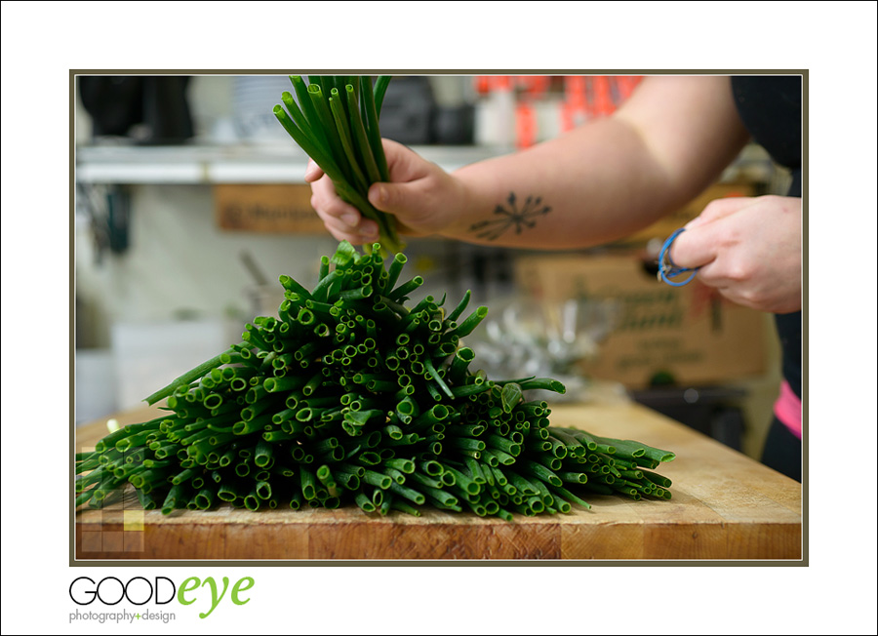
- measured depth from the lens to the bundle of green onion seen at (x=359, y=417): 707 millimetres
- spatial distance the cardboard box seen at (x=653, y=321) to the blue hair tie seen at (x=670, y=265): 1117 millimetres
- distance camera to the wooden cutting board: 721 millimetres
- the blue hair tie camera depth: 871 millimetres
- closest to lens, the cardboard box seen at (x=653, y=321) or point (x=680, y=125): point (x=680, y=125)
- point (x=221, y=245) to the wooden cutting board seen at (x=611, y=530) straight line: 1631 millimetres
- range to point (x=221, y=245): 2218 millimetres
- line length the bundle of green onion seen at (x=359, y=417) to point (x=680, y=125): 519 millimetres
